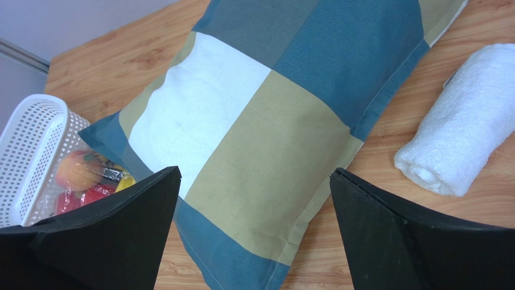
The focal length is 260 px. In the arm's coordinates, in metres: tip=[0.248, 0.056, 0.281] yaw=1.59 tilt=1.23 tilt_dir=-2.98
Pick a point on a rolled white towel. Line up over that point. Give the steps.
Rolled white towel: pixel (460, 130)
Spot straight below the gripper: (316, 205)
Gap right in the image ≈ 0.164 m
Gap up in the image ≈ 0.072 m
Image right, in the arm's axes = (cos(yaw), sin(yaw)) = (cos(1.59), sin(1.59)) = (-0.019, 1.000)
Image up, in the arm's axes = (-sin(yaw), cos(yaw)) = (-1.000, -0.019)
Move = gap right × image right + gap up × image up = 0.164 × (-0.019, 1.000) + 0.072 × (-1.000, -0.019) = (-0.075, 0.163) m
Goal = tip + move = (0.248, 0.056) + (-0.075, 0.163) = (0.173, 0.219) m
Distance to move = √((-0.075)² + 0.163²) = 0.179 m
Lined up before the move (within 0.02 m)? 0.179 ≥ 0.02, so no
